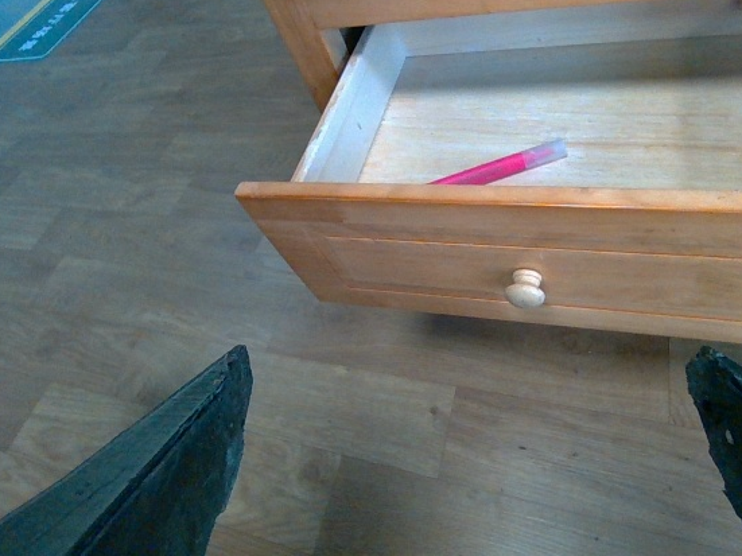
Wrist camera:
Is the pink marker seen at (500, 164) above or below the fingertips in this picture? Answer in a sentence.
In the picture, the pink marker seen at (500, 164) is above the fingertips.
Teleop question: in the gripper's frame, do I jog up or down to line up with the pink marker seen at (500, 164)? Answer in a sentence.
In the end effector's frame, pointing straight at the pink marker seen at (500, 164) requires the gripper to move down.
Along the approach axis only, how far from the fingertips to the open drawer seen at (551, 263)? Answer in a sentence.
Depth-wise, along the approach, the open drawer seen at (551, 263) lies in front of the fingers by 7.7 inches.
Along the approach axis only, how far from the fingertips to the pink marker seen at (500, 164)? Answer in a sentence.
Depth-wise, along the approach, the pink marker seen at (500, 164) lies in front of the fingers by 12.9 inches.
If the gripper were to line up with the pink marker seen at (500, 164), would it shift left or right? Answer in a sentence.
To line up with the pink marker seen at (500, 164), the gripper must shift right.
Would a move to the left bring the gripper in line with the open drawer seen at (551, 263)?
No
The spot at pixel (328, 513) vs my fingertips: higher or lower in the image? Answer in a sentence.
The spot at pixel (328, 513) is lower in the image.
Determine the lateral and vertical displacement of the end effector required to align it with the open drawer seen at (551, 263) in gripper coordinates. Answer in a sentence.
To line the gripper up with the open drawer seen at (551, 263) in its own frame, it should move 2.8 inches right and 4.1 inches down.
